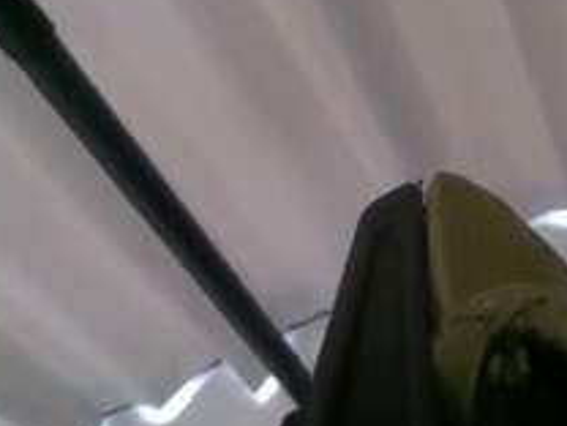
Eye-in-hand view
Report the depth value at pixel 301,154. Roughly is fine.
around 1.3 meters

How far is pixel 118,299 from me, looking through this camera? Roughly is fine.
around 1.5 meters

How far from pixel 23,274 is pixel 320,167? Roughly is fine.
around 0.5 meters

Kindly provide the distance between pixel 301,154 and pixel 156,309. Roughly is fine.
around 0.4 meters

Ranking pixel 148,36 and pixel 320,167 by distance from the camera, which comes out farther?
pixel 320,167

What is the distance between pixel 287,173 and pixel 118,299, measured point to point? Roughly is fine.
around 0.4 meters

Please tell me the depth of pixel 287,173 as seen from the camera. Roughly is fine.
around 1.4 meters

What's the distance from my viewpoint to pixel 156,309? Roughly is fine.
around 1.5 meters

